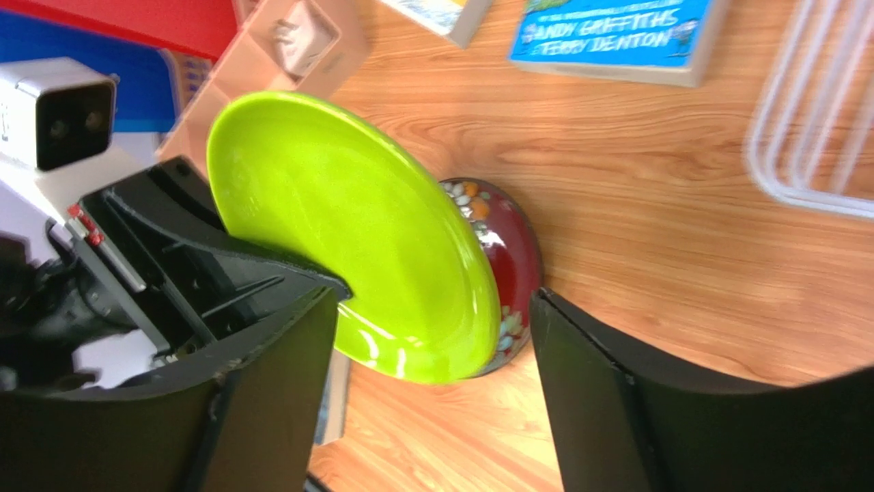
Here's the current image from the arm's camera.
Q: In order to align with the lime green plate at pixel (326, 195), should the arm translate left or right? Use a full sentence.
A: The side of the gripper that the lime green plate at pixel (326, 195) is on is the left.
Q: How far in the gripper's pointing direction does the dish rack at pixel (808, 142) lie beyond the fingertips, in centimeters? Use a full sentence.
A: Ignoring sideways offset, the dish rack at pixel (808, 142) is ahead of the fingertips along the tool axis by 11.1 cm.
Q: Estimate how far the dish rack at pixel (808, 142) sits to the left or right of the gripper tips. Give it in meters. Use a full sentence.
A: To be in line with the dish rack at pixel (808, 142), the fingertips should slide 0.204 m right.
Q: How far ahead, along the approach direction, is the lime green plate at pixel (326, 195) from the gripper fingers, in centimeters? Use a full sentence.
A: Looking down the gripper's axis, the fingertips are behind the lime green plate at pixel (326, 195) by 5.3 cm.
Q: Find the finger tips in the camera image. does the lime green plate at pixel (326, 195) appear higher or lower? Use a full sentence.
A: The lime green plate at pixel (326, 195) is higher in the camera image.
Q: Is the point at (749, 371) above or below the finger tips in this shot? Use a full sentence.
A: In the shot, the point at (749, 371) is below the finger tips.
